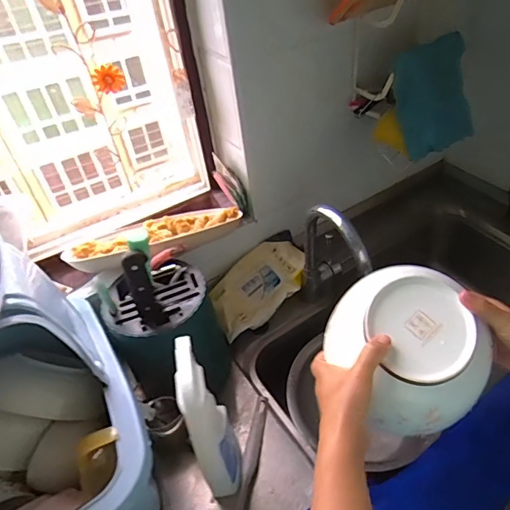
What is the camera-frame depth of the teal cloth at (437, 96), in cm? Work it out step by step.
Edge pixels: (427, 43), (438, 152)
True size across the line of sight ≈ 20.2 cm
Size in pixels = √((438 − 427)² + (152 − 43)²) = 110 px
Focal length ≈ 430 px
Distance from the camera = focal length × true size ÷ size in pixels = 430 × 20.2 ÷ 110 = 79.0 cm
